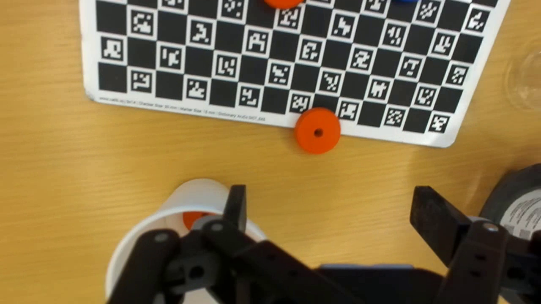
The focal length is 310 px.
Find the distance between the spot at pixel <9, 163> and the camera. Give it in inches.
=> Approximately 9.7in.
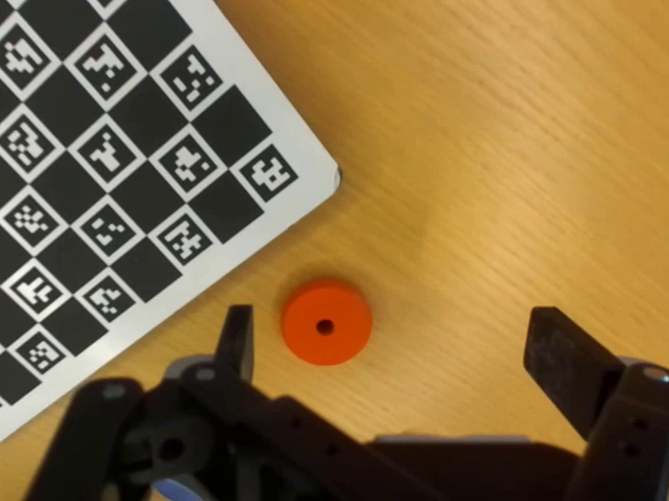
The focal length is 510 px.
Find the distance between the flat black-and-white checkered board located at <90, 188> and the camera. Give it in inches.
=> Approximately 6.9in.
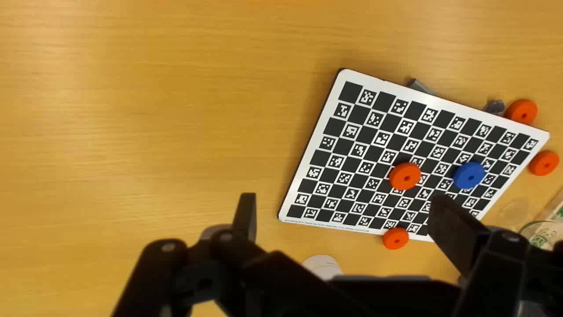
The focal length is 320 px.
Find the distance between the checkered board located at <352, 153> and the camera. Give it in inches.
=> Approximately 14.4in.
